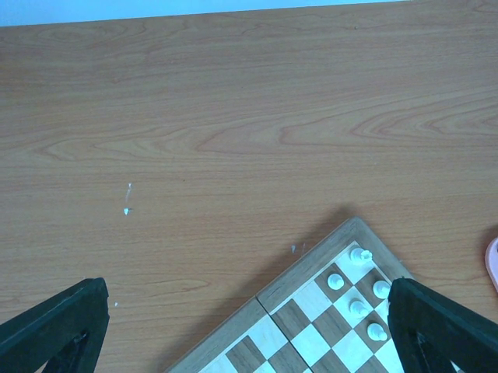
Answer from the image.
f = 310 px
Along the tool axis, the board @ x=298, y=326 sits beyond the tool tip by 15 centimetres.
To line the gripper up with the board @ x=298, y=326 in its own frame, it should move 5 centimetres to the right and 19 centimetres down.
